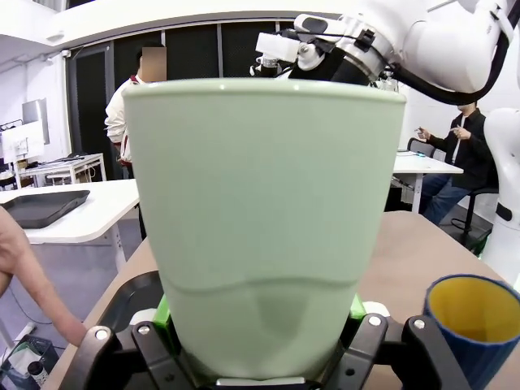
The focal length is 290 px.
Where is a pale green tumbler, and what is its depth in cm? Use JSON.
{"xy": [264, 175], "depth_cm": 6.4}
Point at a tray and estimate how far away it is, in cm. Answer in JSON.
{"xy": [35, 211], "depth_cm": 70.5}
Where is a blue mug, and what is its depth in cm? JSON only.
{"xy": [474, 309], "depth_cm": 16.9}
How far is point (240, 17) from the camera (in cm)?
381.0
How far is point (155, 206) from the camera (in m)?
0.071
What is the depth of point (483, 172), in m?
1.898
